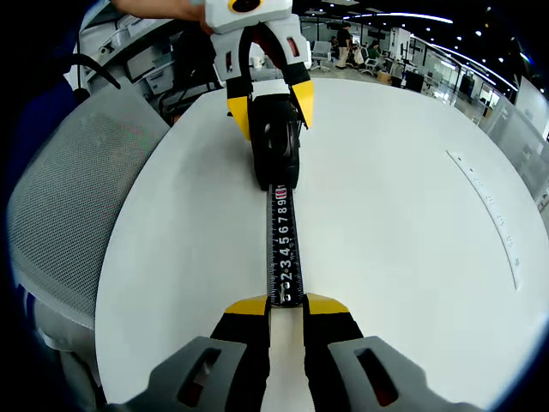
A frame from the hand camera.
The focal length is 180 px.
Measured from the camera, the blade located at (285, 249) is 13.7 centimeters away.
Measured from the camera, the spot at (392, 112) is 31.7 centimeters away.
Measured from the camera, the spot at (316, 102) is 33.7 centimeters away.
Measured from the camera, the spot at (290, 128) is 15.0 centimeters away.
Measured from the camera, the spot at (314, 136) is 25.0 centimeters away.
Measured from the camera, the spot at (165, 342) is 10.2 centimeters away.
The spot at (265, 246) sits 15.4 centimeters from the camera.
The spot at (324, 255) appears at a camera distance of 14.5 centimeters.
